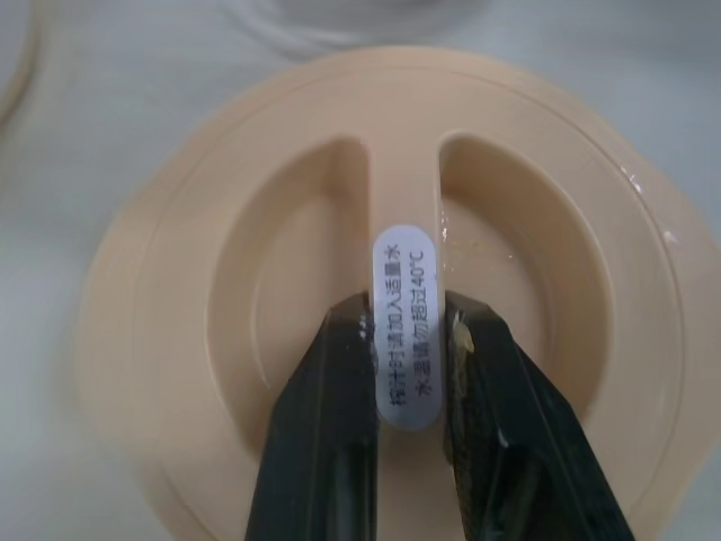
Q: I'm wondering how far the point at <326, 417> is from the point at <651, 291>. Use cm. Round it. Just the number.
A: 8
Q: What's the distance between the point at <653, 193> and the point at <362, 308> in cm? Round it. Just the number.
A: 8
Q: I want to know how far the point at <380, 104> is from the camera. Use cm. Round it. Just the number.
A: 11
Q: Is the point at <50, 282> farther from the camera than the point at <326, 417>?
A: Yes
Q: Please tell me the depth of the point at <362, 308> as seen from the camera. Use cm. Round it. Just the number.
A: 9
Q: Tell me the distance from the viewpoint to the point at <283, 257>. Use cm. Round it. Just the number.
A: 11
